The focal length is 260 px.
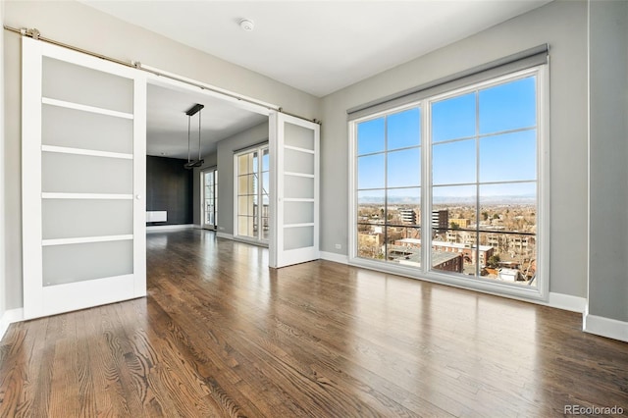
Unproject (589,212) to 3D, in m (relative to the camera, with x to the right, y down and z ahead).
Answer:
(2.14, 0.03, 2.03)

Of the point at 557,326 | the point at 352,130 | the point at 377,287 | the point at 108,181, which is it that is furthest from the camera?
the point at 352,130

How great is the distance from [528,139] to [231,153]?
679cm

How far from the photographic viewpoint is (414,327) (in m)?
2.07

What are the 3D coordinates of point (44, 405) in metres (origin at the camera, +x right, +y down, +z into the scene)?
(-1.28, 0.94, 1.24)

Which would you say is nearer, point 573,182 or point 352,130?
point 573,182

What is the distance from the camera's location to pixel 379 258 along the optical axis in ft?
13.1

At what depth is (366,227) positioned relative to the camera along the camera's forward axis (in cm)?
419

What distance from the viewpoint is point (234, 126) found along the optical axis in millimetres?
6590

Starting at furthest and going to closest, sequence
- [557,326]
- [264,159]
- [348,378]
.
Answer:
1. [264,159]
2. [557,326]
3. [348,378]

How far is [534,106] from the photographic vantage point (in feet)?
8.70

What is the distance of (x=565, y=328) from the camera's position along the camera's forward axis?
205cm

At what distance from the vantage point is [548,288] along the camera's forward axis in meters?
2.51

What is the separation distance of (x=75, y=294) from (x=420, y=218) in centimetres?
381

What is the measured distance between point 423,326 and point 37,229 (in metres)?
3.30

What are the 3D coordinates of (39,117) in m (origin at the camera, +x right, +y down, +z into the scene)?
(-2.31, -0.77, 2.20)

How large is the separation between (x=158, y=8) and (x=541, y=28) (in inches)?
148

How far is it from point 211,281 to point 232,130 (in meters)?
4.78

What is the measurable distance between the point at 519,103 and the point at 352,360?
9.95ft

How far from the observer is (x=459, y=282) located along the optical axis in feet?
10.1

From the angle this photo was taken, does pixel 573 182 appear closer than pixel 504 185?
Yes

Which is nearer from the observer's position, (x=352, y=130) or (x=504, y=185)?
(x=504, y=185)

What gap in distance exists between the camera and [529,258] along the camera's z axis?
8.82ft
